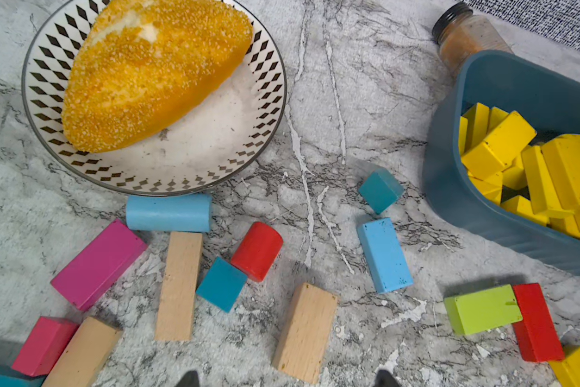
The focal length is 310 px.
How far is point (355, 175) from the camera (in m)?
0.297
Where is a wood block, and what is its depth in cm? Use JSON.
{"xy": [298, 357], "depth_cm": 21.2}
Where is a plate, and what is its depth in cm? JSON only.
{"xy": [218, 138], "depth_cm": 27.7}
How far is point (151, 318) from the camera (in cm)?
23.1
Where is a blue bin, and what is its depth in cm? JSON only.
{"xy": [548, 100], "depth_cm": 30.9}
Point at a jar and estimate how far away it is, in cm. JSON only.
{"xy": [464, 34], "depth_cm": 32.7}
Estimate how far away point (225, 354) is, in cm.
23.1
